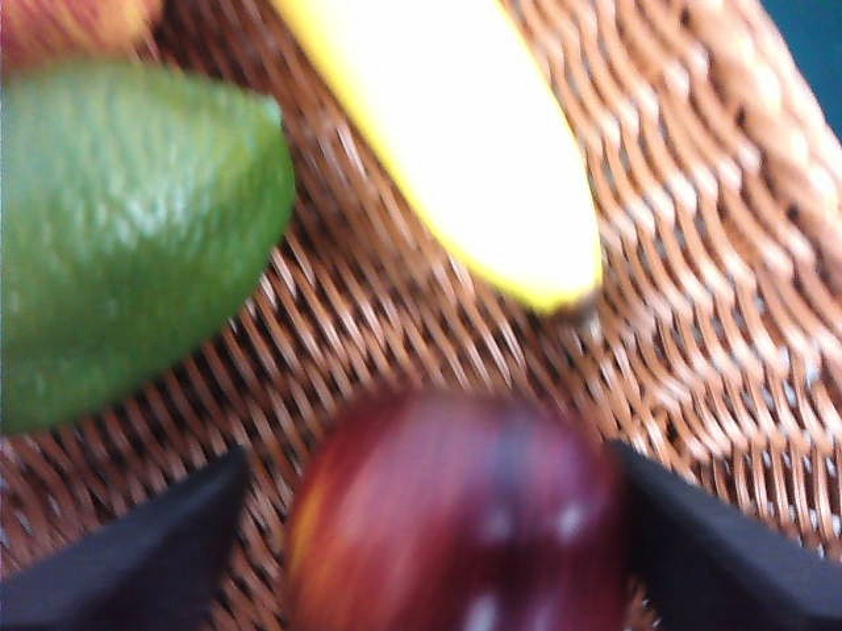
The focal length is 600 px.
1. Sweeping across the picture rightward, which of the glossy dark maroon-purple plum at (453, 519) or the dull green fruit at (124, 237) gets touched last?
The glossy dark maroon-purple plum.
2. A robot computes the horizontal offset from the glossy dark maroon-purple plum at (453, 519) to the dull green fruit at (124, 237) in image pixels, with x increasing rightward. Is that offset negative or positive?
Negative.
